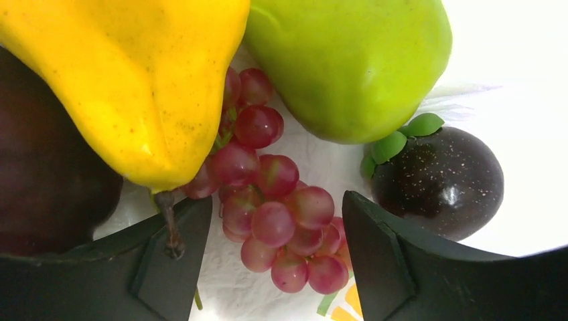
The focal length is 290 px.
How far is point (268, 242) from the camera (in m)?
0.121
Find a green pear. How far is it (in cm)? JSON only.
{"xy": [351, 56], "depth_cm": 10.1}
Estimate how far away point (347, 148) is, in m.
0.176
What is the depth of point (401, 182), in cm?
15.4
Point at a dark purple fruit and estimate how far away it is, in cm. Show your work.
Position in the image: (439, 184)
Opposite edges: (394, 156), (500, 205)
Span in pixels = sqrt((500 - 394)^2 + (205 - 156)^2) = 117 px
True span: about 5.8 cm
Distance = focal length * true span / span in pixels = 290 * 5.8 / 117 = 14.4 cm
